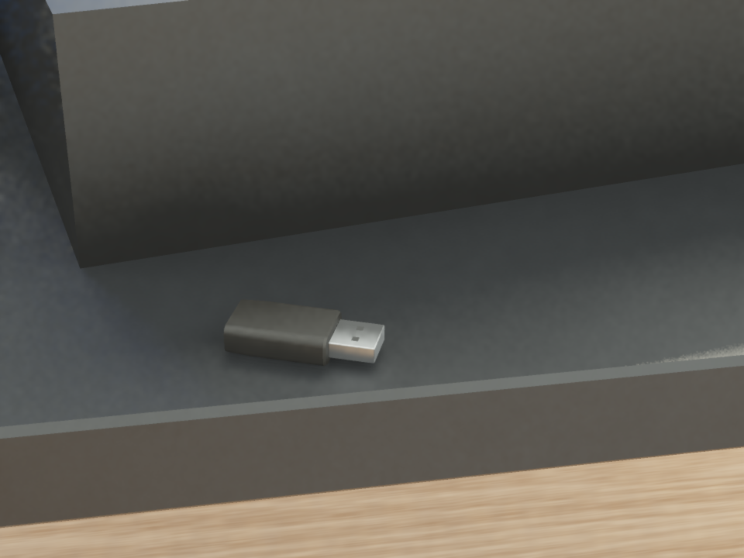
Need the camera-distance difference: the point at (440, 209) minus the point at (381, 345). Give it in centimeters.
7.2

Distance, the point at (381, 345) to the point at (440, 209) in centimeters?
8.3

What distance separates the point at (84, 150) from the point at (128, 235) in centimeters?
3.0

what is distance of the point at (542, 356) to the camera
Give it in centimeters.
35.8

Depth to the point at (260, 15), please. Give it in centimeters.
37.9

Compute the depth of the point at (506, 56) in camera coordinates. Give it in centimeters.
41.2

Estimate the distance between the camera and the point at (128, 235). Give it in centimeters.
39.7

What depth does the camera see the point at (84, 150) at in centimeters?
38.0

